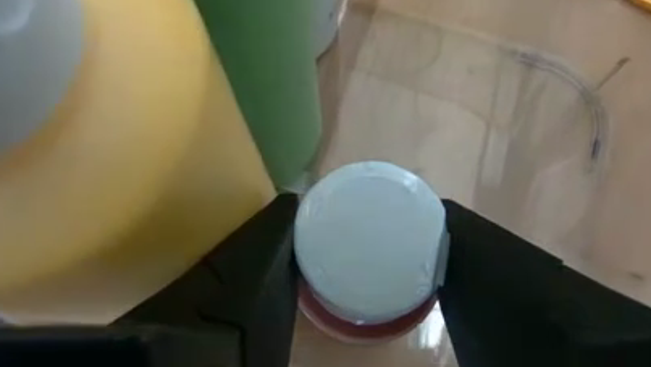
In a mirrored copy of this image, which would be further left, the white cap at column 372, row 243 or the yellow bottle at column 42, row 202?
the white cap
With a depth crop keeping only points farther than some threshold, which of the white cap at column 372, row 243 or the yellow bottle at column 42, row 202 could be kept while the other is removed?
the white cap
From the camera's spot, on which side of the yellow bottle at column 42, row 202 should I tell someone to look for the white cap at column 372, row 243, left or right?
right
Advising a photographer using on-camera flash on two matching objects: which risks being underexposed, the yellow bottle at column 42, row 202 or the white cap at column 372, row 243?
the white cap
